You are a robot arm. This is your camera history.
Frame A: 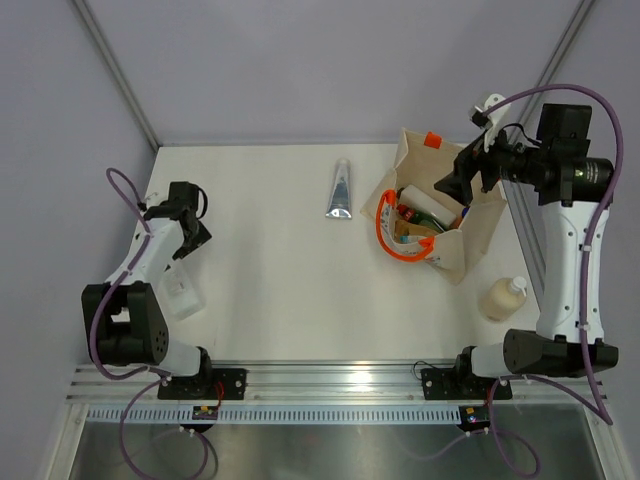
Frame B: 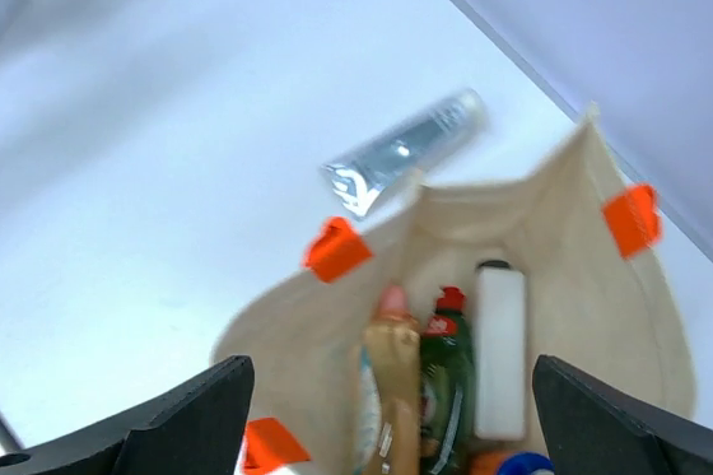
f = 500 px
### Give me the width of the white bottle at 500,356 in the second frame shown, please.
Roughly 4.5 cm.

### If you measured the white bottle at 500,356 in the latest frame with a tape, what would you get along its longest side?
Roughly 15.6 cm.

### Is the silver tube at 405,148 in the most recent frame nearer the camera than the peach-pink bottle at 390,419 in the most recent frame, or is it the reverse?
The peach-pink bottle.

